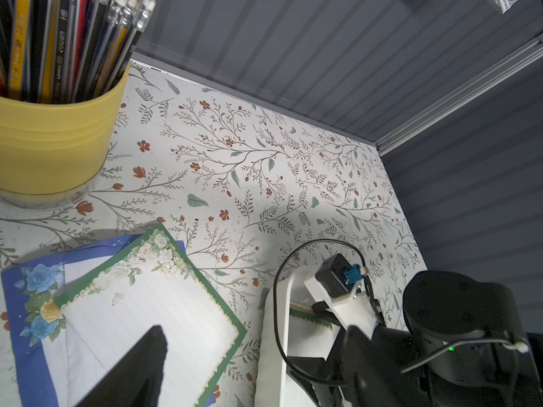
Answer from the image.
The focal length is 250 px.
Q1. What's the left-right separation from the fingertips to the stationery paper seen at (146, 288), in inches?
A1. For the stationery paper seen at (146, 288): 4.4 in to the left.

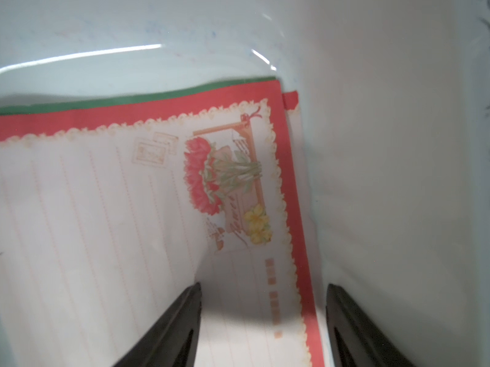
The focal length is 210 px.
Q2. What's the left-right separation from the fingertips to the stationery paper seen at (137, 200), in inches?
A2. For the stationery paper seen at (137, 200): 2.2 in to the left.

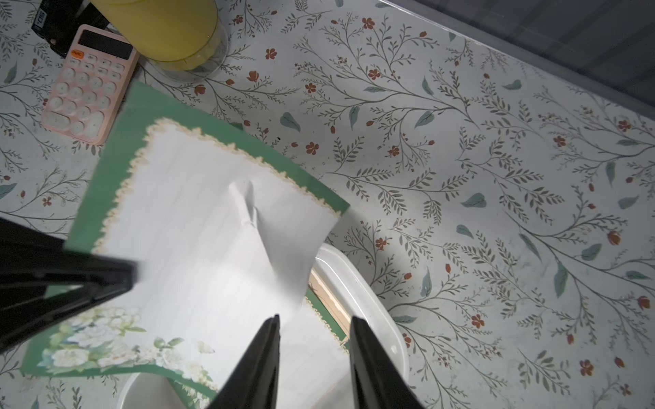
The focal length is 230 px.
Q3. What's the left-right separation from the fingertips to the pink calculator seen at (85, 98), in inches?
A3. For the pink calculator seen at (85, 98): 11.9 in to the left.

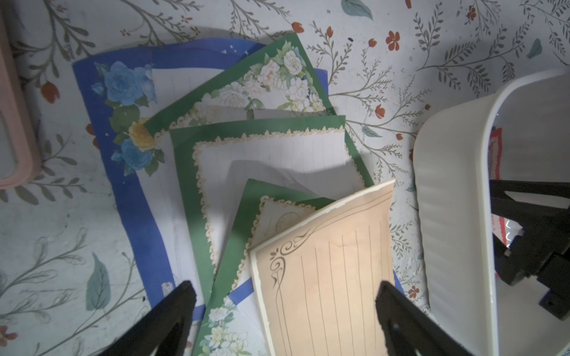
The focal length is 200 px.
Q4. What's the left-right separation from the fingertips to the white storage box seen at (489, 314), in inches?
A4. For the white storage box seen at (489, 314): 5.9 in to the right.

